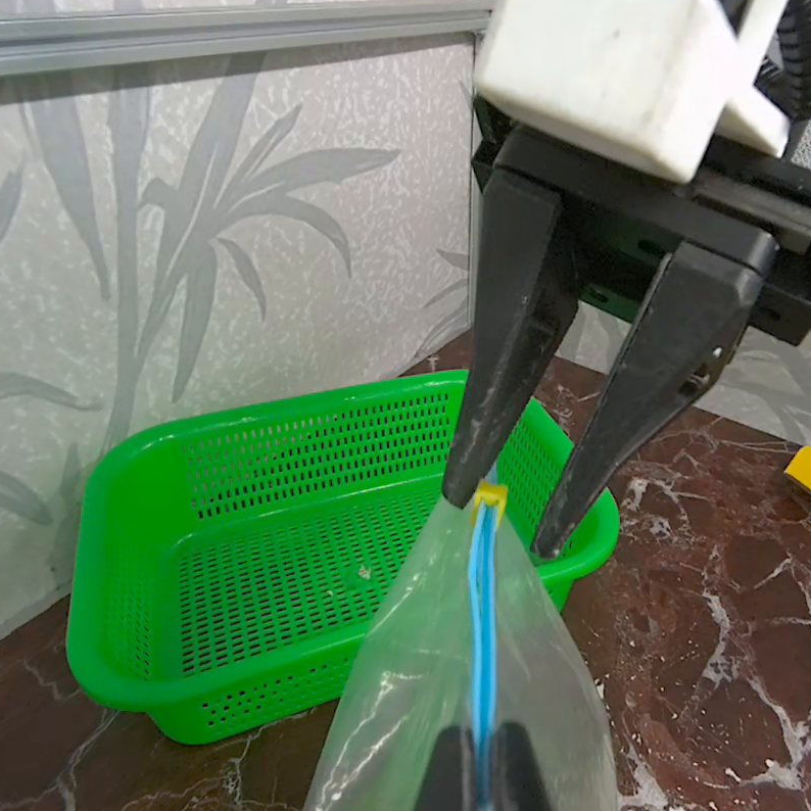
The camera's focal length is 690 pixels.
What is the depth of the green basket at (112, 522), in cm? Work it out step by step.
Physical size: about 24.9 cm
Edges: (245, 408), (303, 709)
Apparent size = sqrt((303 - 245)^2 + (709 - 408)^2) = 307 px
Distance = focal length * physical size / apparent size = 690 * 24.9 / 307 = 56.0 cm
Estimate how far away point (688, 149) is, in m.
0.101
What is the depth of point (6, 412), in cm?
52.1
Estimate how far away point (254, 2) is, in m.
0.600
